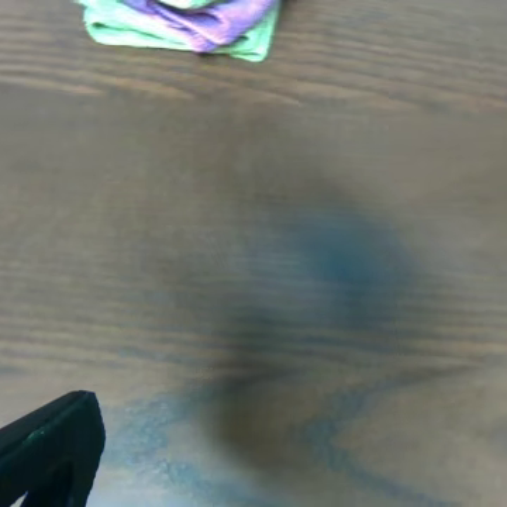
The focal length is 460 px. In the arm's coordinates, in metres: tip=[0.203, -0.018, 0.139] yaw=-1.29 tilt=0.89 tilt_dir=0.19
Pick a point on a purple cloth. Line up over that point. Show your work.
Purple cloth: pixel (211, 26)
Where the gripper would land: (271, 442)
Error right in the image ≈ -0.048 m
Error up in the image ≈ 0.238 m
Image right, in the arm's axes = (cos(yaw), sin(yaw)) = (cos(-1.29), sin(-1.29)) = (0.277, -0.961)
Image up, in the arm's axes = (-sin(yaw), cos(yaw)) = (0.961, 0.277)
Move = error right · image right + error up · image up = -0.048 · (0.277, -0.961) + 0.238 · (0.961, 0.277) = (0.215, 0.112) m
New position = tip + move = (0.203, -0.018) + (0.215, 0.112) = (0.418, 0.094) m
Distance to move = √(0.215² + 0.112²) = 0.242 m
Lined up before the move (within 0.02 m)? 0.242 ≥ 0.02, so no
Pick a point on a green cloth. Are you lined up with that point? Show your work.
Green cloth: pixel (117, 26)
Where the gripper would land: (271, 442)
Error right in the image ≈ -0.110 m
Error up in the image ≈ 0.245 m
Image right, in the arm's axes = (cos(yaw), sin(yaw)) = (cos(-1.29), sin(-1.29)) = (0.277, -0.961)
Image up, in the arm's axes = (-sin(yaw), cos(yaw)) = (0.961, 0.277)
Move = error right · image right + error up · image up = -0.110 · (0.277, -0.961) + 0.245 · (0.961, 0.277) = (0.205, 0.174) m
New position = tip + move = (0.203, -0.018) + (0.205, 0.174) = (0.408, 0.156) m
Distance to move = √(0.205² + 0.174²) = 0.269 m
Lined up (within 0.02 m)? 0.269 ≥ 0.02, so no
